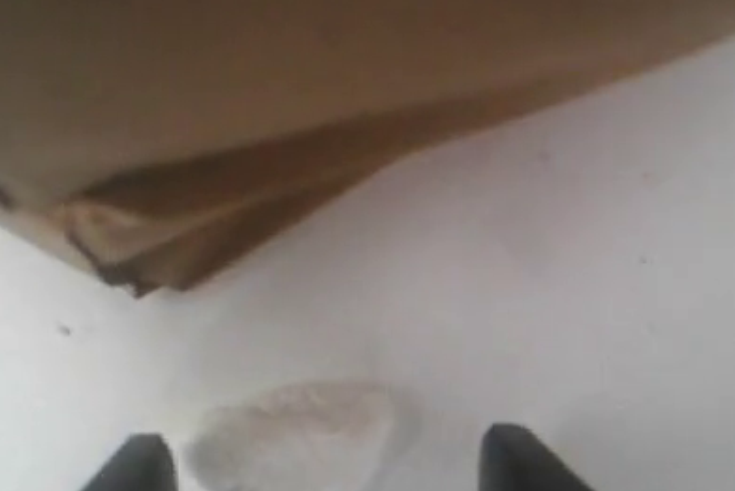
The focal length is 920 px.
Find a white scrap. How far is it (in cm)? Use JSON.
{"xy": [286, 450], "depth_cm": 13.8}
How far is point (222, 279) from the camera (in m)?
0.138
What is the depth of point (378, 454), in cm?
13.8
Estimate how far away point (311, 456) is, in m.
0.138
